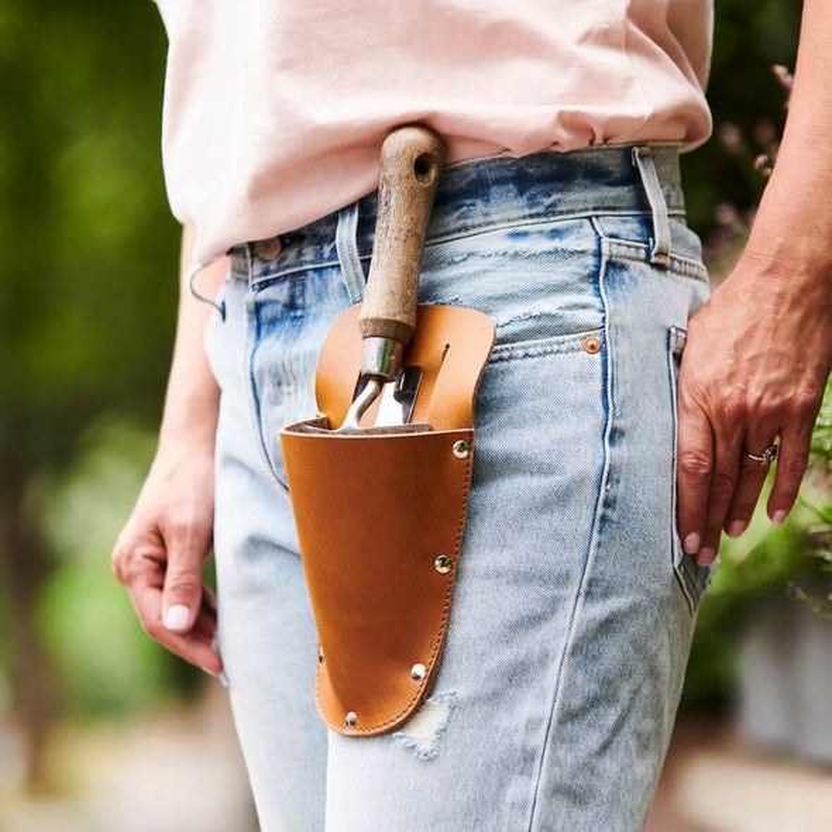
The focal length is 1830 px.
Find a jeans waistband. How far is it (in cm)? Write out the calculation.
Location: (495, 202)
Edge pixels: (229, 253), (677, 168)
Size in the image = sqrt((677 - 229)**2 + (253 - 168)**2) = 456 px
Actual size ~ 24.4 cm
Depth = focal length * actual size / size in the image = 1830 * 24.4 / 456 = 97.9 cm
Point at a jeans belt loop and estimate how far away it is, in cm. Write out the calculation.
Location: (655, 205)
Edge pixels: (643, 145), (666, 264)
Size in the image = sqrt((666 - 643)**2 + (264 - 145)**2) = 121 px
Actual size ~ 6.5 cm
Depth = focal length * actual size / size in the image = 1830 * 6.5 / 121 = 98.3 cm
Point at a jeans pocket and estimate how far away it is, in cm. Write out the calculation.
Location: (678, 557)
Edge pixels: (670, 329), (693, 614)
Size in the image = sqrt((693 - 670)**2 + (614 - 329)**2) = 286 px
Actual size ~ 15.1 cm
Depth = focal length * actual size / size in the image = 1830 * 15.1 / 286 = 96.6 cm
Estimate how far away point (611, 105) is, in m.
0.96
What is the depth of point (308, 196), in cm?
99.9
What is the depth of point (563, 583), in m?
0.92
